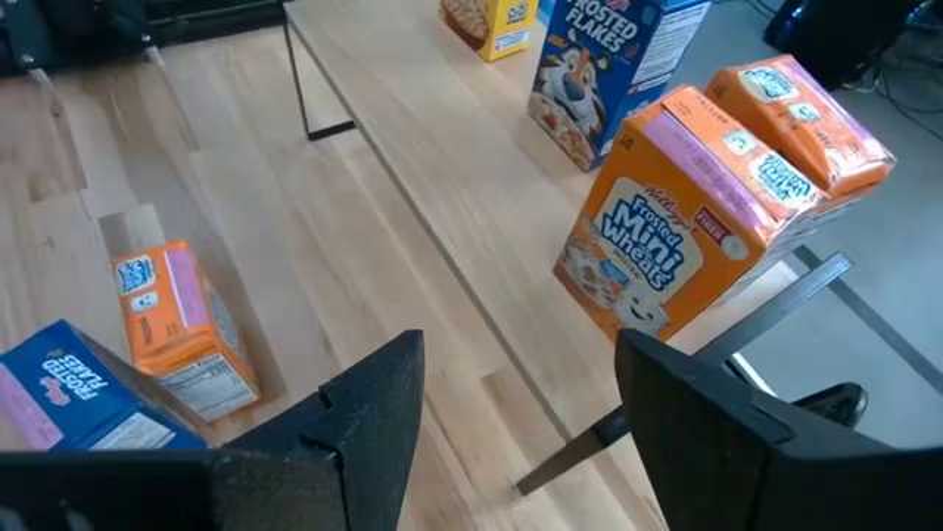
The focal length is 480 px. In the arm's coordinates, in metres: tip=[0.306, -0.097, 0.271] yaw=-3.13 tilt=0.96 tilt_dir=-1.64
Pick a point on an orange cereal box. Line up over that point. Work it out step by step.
Orange cereal box: pixel (768, 93)
Where the gripper would land: (448, 509)
Error right in the picture: about 0.111 m
Error up in the picture: about 0.125 m
Picture right, in the arm's axes = (cos(yaw), sin(yaw)) = (cos(-3.13), sin(-3.13)) = (-1.000, -0.012)
Picture up, in the arm's axes = (-sin(yaw), cos(yaw)) = (0.012, -1.000)
Move = error right * picture right + error up * picture up = 0.111 * (-1.000, -0.012) + 0.125 * (0.012, -1.000) = (-0.110, -0.126) m
New position = tip + move = (0.306, -0.097) + (-0.110, -0.126) = (0.196, -0.223) m
Distance to move = sqrt((-0.110)^2 + (-0.126)^2) = 0.167 m
Lined up before moving (within 0.02 m)? 0.167 >= 0.02, so no
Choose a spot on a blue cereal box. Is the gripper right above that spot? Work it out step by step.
Blue cereal box: pixel (616, 42)
Where the gripper would land: (448, 509)
Error right in the picture: about 0.068 m
Error up in the picture: about 0.202 m
Picture right, in the arm's axes = (cos(yaw), sin(yaw)) = (cos(-3.13), sin(-3.13)) = (-1.000, -0.012)
Picture up, in the arm's axes = (-sin(yaw), cos(yaw)) = (0.012, -1.000)
Move = error right * picture right + error up * picture up = 0.068 * (-1.000, -0.012) + 0.202 * (0.012, -1.000) = (-0.066, -0.203) m
New position = tip + move = (0.306, -0.097) + (-0.066, -0.203) = (0.240, -0.300) m
Distance to move = sqrt((-0.066)^2 + (-0.203)^2) = 0.213 m
Lined up (within 0.02 m)? 0.213 >= 0.02, so no
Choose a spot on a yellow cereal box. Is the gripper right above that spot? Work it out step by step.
Yellow cereal box: pixel (492, 22)
Where the gripper would land: (448, 509)
Error right in the picture: about 0.007 m
Error up in the picture: about 0.300 m
Picture right, in the arm's axes = (cos(yaw), sin(yaw)) = (cos(-3.13), sin(-3.13)) = (-1.000, -0.012)
Picture up, in the arm's axes = (-sin(yaw), cos(yaw)) = (0.012, -1.000)
Move = error right * picture right + error up * picture up = 0.007 * (-1.000, -0.012) + 0.300 * (0.012, -1.000) = (-0.003, -0.300) m
New position = tip + move = (0.306, -0.097) + (-0.003, -0.300) = (0.303, -0.397) m
Distance to move = sqrt((-0.003)^2 + (-0.300)^2) = 0.300 m
Lined up (within 0.02 m)? 0.300 >= 0.02, so no
